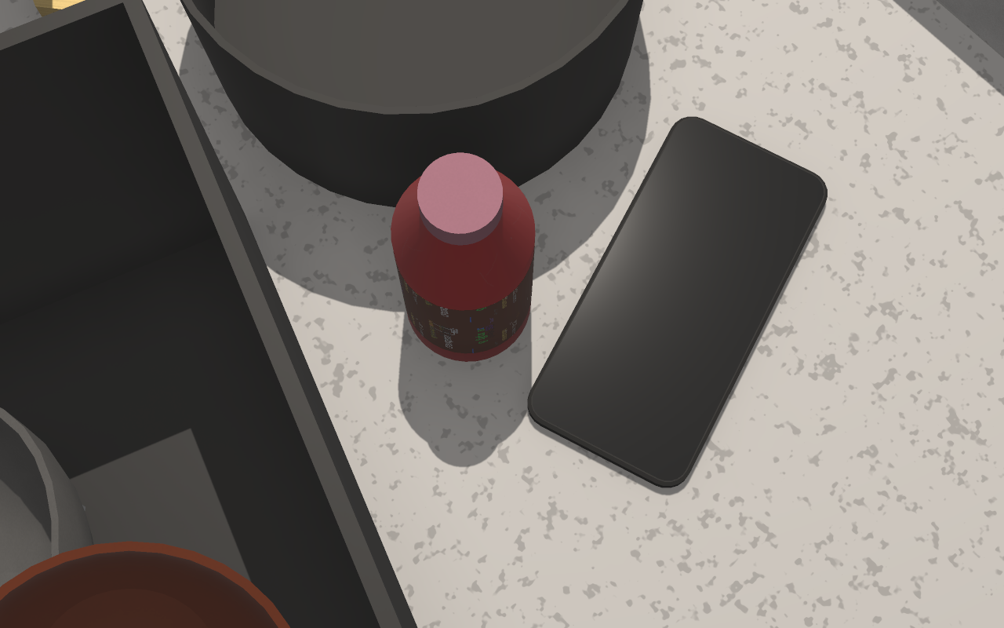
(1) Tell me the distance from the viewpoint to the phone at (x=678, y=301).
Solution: The distance between the lens and the phone at (x=678, y=301) is 684 mm.
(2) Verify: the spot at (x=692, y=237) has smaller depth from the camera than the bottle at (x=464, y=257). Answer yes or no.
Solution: no
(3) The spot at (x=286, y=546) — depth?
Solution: The spot at (x=286, y=546) sits 662 mm from the camera.
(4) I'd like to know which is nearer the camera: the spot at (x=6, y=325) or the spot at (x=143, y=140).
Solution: Depth-wise, of the spot at (x=6, y=325) and the spot at (x=143, y=140), the nearer is the spot at (x=143, y=140).
